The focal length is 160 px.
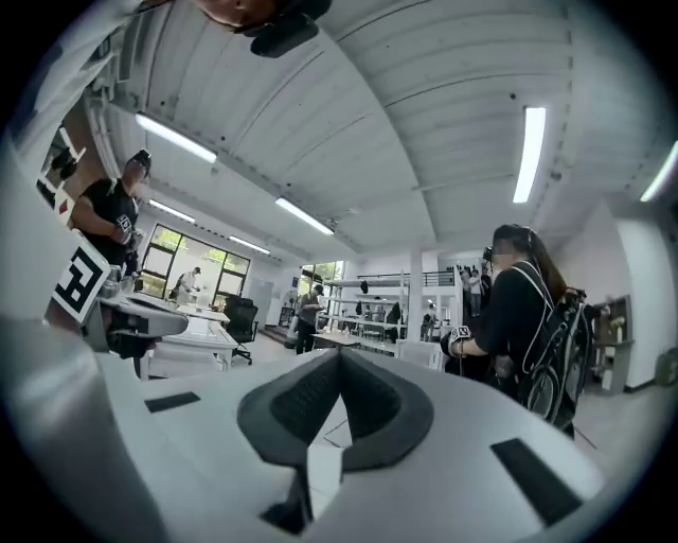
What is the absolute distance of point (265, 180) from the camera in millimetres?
2172

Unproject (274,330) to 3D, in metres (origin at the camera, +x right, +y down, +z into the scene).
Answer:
(-2.184, 1.991, 4.905)

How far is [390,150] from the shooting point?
1.548 meters

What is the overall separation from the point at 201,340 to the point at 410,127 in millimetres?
2456

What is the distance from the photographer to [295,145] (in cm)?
163.2

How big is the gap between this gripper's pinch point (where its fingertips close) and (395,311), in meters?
2.781

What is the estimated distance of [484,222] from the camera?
2297mm

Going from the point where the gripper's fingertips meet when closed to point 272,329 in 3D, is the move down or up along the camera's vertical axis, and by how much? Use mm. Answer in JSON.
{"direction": "down", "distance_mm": 1954}

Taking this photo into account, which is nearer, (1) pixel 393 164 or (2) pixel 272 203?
(1) pixel 393 164

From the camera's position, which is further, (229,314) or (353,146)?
(229,314)

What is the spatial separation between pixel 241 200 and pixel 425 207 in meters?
3.327

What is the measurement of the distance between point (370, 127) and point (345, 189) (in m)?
1.021

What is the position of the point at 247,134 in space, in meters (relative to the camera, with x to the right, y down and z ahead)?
(-1.143, -1.667, 1.436)

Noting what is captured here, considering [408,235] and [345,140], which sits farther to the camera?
[408,235]

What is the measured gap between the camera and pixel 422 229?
2969mm

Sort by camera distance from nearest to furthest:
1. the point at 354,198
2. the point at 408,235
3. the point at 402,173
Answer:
the point at 402,173
the point at 354,198
the point at 408,235

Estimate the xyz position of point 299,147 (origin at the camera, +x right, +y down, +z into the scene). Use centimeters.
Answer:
(-51.2, -151.1, 166.2)

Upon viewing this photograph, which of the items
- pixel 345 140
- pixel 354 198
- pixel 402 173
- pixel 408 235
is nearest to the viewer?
pixel 345 140

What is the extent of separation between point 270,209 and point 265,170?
1.038 metres

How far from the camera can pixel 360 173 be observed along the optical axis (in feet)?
6.454

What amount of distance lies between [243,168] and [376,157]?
186.6 cm

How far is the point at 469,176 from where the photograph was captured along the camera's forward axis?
5.143 ft

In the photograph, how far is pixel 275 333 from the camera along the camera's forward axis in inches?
181.84

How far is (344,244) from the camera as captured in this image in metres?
3.718

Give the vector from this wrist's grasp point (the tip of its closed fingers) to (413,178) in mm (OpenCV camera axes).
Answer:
(887, -1160, 1576)

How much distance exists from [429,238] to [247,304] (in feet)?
12.788

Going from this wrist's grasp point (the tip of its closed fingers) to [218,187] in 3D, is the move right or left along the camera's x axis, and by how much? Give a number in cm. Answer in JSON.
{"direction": "left", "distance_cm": 226.1}
